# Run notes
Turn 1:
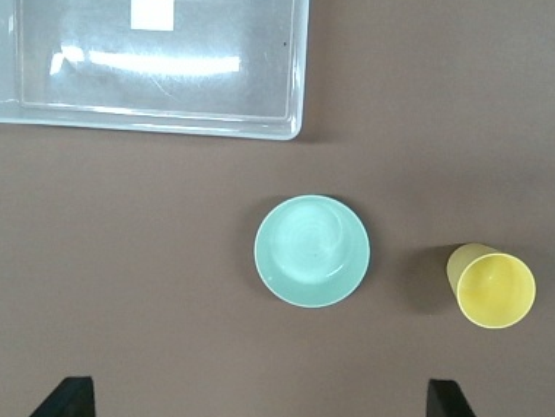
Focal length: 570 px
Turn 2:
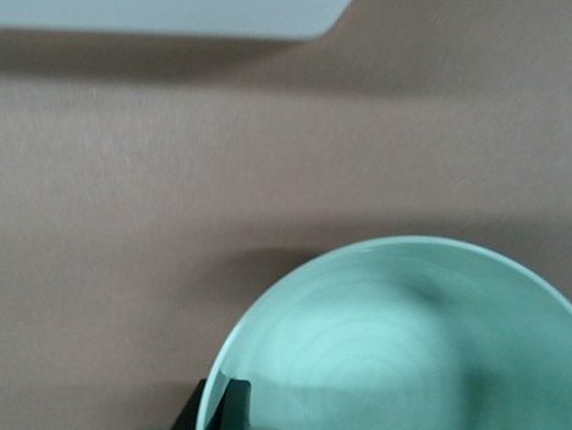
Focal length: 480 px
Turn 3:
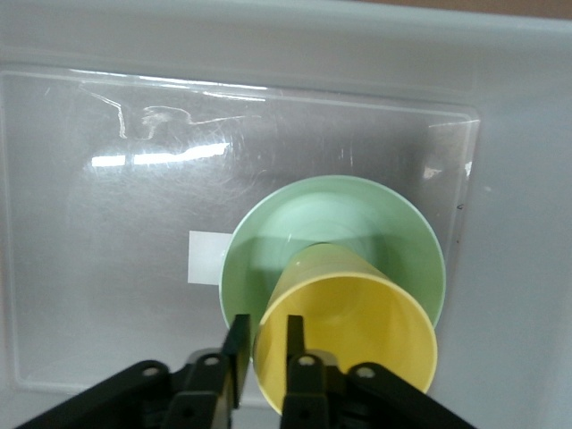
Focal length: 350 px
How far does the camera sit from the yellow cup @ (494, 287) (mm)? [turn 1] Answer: 602 mm
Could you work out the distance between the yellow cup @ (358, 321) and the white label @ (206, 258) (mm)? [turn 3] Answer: 105 mm
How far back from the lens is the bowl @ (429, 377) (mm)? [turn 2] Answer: 181 mm
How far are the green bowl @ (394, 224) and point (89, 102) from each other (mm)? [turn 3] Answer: 201 mm
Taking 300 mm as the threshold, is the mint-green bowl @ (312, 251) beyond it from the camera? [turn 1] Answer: yes
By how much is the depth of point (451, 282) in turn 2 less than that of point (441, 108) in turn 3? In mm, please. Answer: 50 mm
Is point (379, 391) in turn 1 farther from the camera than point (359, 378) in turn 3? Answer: yes
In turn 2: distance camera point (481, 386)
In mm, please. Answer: 176 mm
